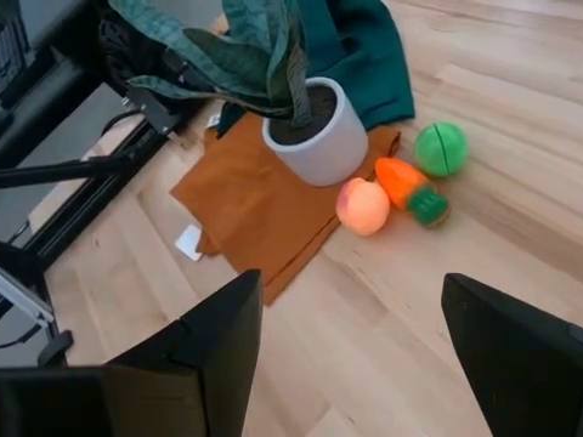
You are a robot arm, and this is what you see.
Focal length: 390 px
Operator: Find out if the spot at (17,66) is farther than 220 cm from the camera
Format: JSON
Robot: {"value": false}
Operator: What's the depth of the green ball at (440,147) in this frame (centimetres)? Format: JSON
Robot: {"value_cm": 34.7}
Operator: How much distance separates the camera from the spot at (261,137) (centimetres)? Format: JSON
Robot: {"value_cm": 51.3}
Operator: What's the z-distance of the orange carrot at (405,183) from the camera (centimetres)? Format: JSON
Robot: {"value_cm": 35.4}
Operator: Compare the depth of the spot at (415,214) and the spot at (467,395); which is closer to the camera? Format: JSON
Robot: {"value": "spot at (467,395)"}
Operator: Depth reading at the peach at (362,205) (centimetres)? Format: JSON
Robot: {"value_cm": 36.0}
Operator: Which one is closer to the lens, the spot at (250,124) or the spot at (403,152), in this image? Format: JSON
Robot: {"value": "spot at (403,152)"}
